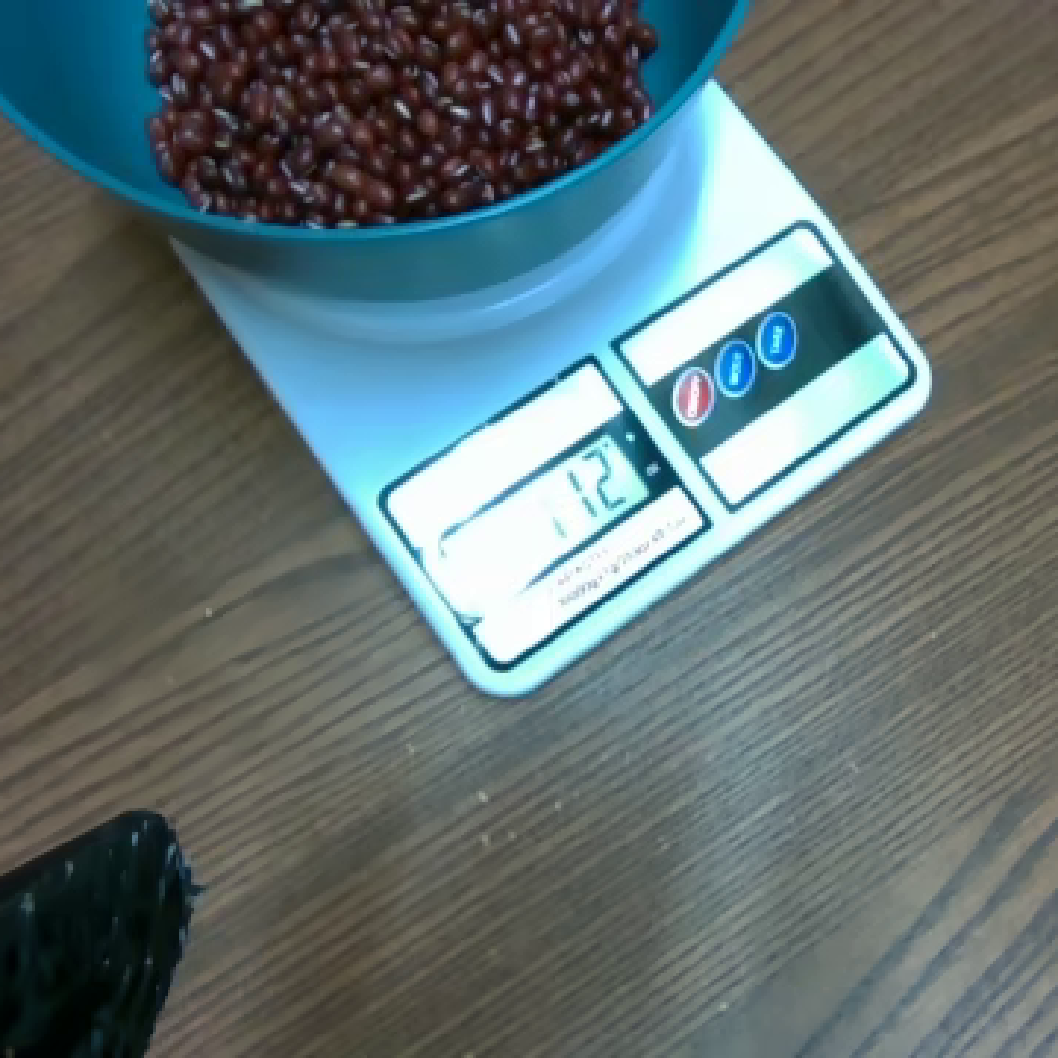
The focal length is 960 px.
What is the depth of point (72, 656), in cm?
24.6
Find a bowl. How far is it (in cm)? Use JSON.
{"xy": [51, 54], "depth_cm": 20.3}
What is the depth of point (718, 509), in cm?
25.2
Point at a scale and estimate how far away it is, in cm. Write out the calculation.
Position in the image: (574, 421)
Endpoints: (335, 484), (787, 170)
Size in pixels = √((787 - 335)² + (484 - 170)²) = 550 px
Real size ≈ 15.1 cm
Depth = focal length × real size / size in pixels = 960 × 15.1 / 550 = 26.4 cm
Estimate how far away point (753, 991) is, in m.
0.241
